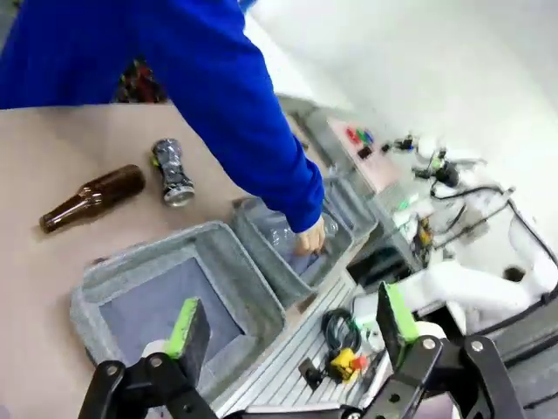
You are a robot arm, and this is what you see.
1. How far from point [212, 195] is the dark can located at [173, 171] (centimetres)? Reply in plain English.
roughly 12.8 cm
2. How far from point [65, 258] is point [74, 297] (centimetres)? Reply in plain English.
roughly 9.8 cm
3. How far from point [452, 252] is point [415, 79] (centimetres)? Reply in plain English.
roughly 197.6 cm
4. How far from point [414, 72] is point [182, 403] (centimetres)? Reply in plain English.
roughly 386.2 cm
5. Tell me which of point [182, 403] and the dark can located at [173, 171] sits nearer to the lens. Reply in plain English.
The nearer one is point [182, 403].
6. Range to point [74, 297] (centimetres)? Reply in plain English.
Roughly 30.4 cm.
